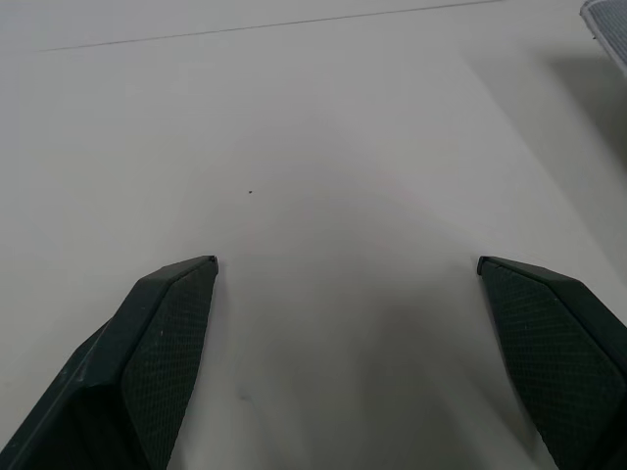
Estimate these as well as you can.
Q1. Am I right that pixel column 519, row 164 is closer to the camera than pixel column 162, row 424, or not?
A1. no

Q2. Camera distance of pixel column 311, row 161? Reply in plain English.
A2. The z-distance from the camera to pixel column 311, row 161 is 13.1 centimetres.

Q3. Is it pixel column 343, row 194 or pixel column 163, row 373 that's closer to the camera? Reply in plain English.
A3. Between pixel column 343, row 194 and pixel column 163, row 373, the one that comes first in depth is pixel column 163, row 373.

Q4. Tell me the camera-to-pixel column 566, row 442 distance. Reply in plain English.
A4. Pixel column 566, row 442 sits 6.5 centimetres from the camera.

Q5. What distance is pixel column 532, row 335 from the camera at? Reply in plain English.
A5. From the lens, pixel column 532, row 335 is about 7.5 centimetres away.

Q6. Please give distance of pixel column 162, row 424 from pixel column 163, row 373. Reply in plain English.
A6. The segment joining pixel column 162, row 424 and pixel column 163, row 373 has a length of 0.9 centimetres.

